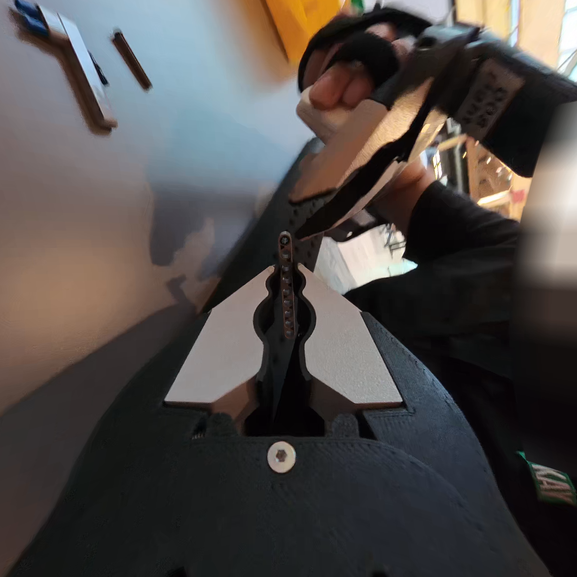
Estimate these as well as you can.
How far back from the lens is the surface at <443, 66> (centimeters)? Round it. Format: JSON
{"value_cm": 14}
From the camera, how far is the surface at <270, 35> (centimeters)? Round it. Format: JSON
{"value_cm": 38}
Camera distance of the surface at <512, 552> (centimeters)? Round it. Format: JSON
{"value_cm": 4}
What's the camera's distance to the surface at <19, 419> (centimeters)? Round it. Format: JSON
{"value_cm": 10}
